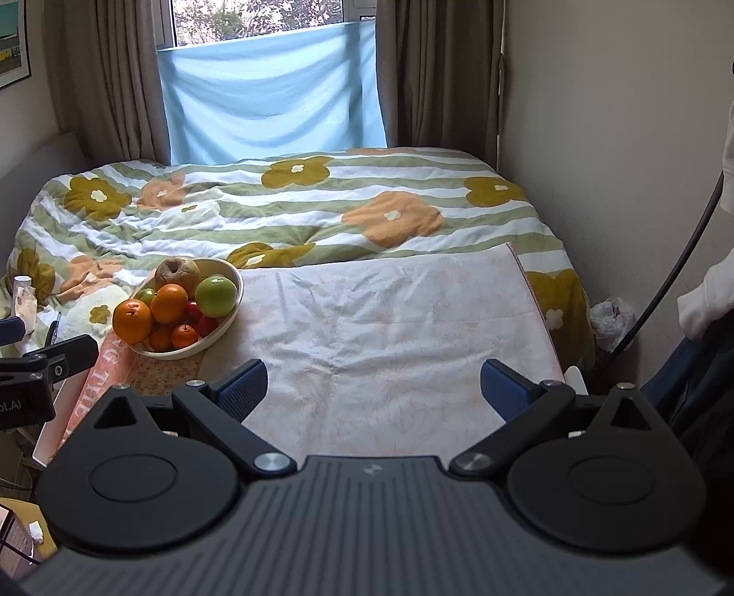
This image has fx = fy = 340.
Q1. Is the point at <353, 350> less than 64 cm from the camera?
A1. yes

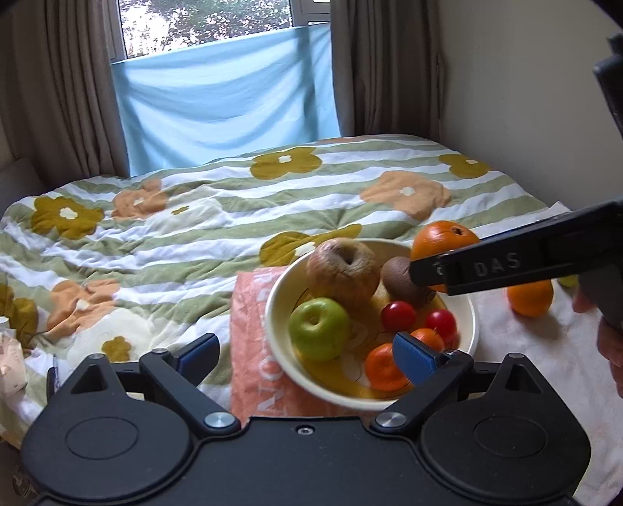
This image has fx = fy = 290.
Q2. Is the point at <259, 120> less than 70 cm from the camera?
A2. no

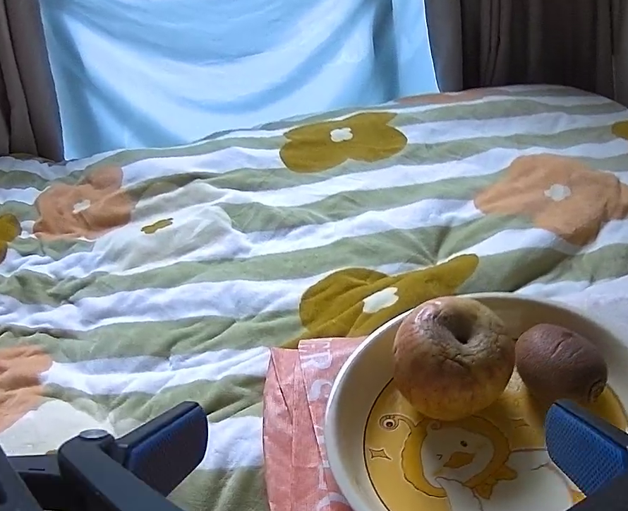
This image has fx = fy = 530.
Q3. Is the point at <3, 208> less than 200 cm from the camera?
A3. yes

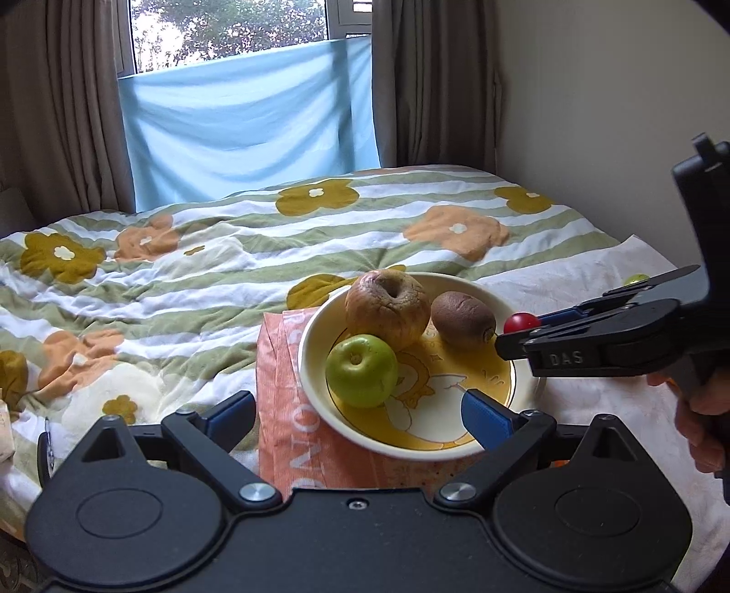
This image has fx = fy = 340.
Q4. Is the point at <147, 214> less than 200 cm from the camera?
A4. yes

